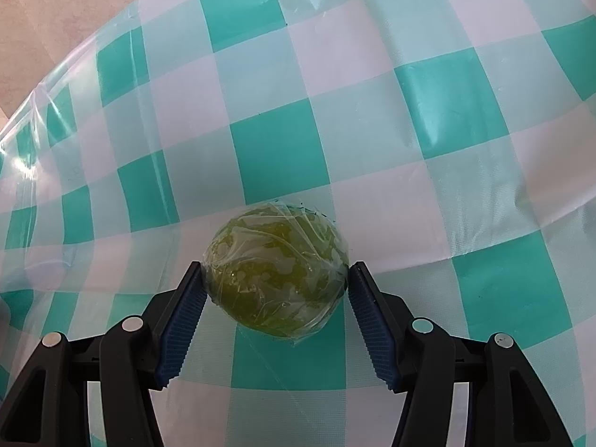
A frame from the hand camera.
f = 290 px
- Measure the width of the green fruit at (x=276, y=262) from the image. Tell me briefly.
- 54 mm, roughly.
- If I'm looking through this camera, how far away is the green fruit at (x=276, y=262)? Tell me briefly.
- It's roughly 96 mm from the lens.
